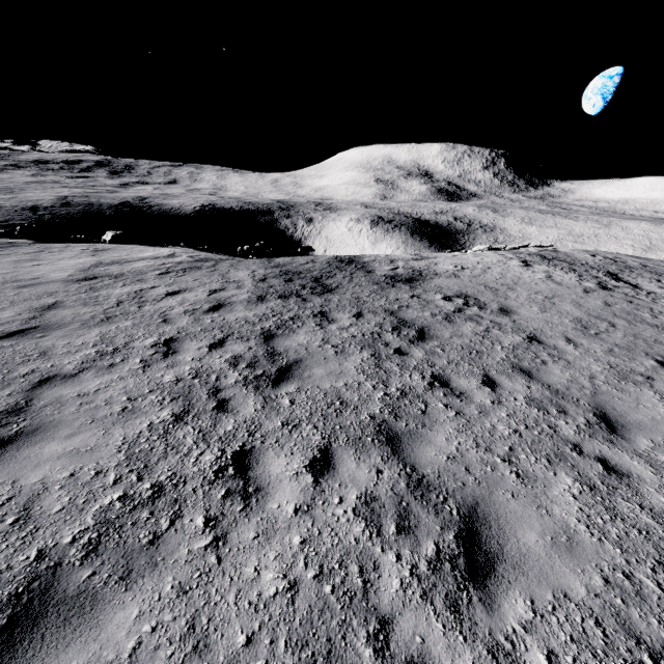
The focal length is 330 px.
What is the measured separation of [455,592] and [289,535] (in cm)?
164

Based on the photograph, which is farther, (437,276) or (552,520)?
(437,276)

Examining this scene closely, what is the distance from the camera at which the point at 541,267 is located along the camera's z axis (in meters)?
19.2

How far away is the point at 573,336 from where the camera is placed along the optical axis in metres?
9.38

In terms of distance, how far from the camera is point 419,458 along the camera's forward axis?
4.63m

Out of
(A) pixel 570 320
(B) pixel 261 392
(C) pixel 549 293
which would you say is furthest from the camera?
(C) pixel 549 293

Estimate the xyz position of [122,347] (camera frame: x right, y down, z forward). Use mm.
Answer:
(-4405, 317, 6996)

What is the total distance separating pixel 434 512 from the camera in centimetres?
385

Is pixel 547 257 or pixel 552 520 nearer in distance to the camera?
pixel 552 520

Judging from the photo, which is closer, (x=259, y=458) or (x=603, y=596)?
(x=603, y=596)

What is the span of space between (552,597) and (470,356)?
5196 mm

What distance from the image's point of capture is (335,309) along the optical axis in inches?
396

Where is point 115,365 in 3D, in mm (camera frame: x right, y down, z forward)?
(-4103, 640, 6297)

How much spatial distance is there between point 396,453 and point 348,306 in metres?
6.26

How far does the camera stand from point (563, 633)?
2.79m

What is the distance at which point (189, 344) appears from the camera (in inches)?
287

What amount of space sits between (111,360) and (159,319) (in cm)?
222

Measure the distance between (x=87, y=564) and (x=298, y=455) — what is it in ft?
7.66

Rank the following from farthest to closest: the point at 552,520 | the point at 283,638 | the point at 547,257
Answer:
the point at 547,257
the point at 552,520
the point at 283,638

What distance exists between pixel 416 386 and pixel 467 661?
13.5 feet

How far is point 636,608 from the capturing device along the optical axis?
3023 mm

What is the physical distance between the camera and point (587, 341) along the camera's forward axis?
29.9ft

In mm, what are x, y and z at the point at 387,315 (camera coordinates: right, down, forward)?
(1650, -478, 9867)
